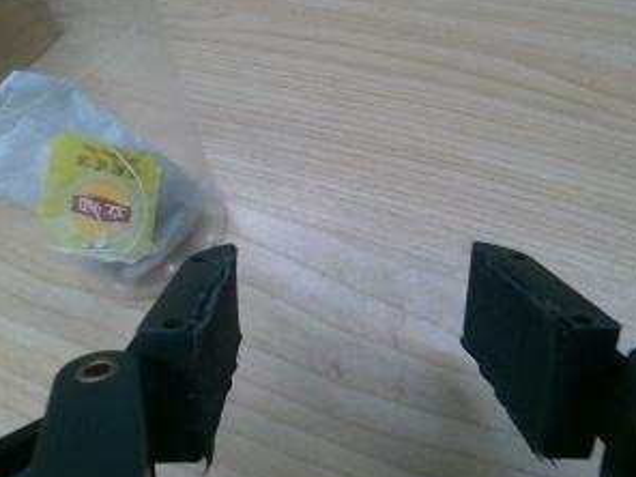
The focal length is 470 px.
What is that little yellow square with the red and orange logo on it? It is the paper tag of a tea bag.
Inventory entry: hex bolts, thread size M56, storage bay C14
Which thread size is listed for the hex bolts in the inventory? The hex bolts are listed with thread size M56.
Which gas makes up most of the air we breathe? Nitrogen
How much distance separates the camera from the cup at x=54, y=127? 121 mm.
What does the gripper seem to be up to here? It seems to be handling or preparing to handle a clear container with a tea bag in it, with its jaws open over the table.
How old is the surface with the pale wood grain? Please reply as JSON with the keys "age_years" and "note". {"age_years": null, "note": "The photo can't show how old the surface is."}
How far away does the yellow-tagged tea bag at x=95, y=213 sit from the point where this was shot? 122 mm.
